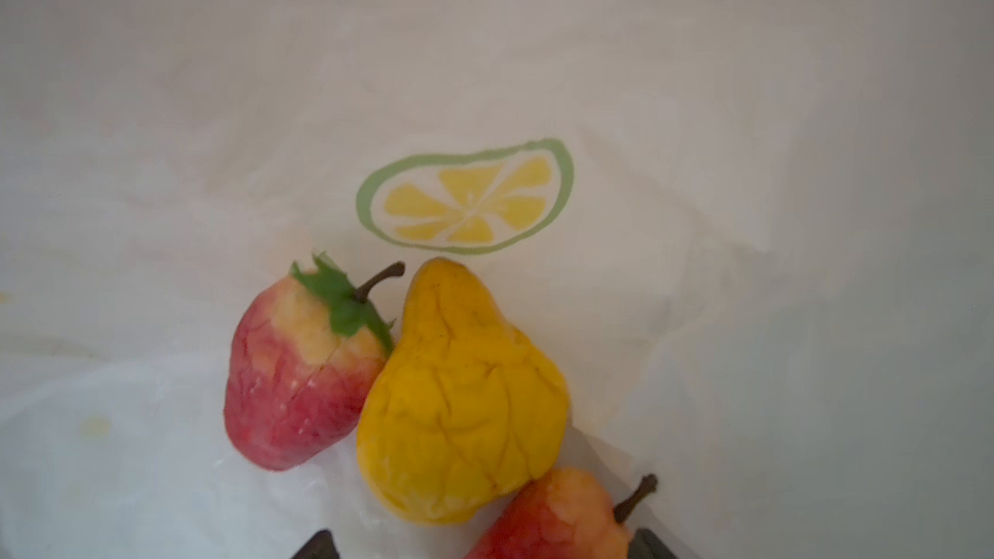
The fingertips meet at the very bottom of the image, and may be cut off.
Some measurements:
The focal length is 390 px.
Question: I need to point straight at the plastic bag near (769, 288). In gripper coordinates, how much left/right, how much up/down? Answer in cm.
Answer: Right 13.6 centimeters and up 2.1 centimeters.

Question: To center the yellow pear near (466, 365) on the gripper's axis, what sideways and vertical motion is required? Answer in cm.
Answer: Left 0.4 centimeters and up 2.6 centimeters.

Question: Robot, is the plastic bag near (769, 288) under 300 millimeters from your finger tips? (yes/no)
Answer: Yes.

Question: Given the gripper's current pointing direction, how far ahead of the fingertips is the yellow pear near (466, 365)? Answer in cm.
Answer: 3.9 centimeters.

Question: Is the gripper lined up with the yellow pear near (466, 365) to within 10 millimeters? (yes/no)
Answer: No.

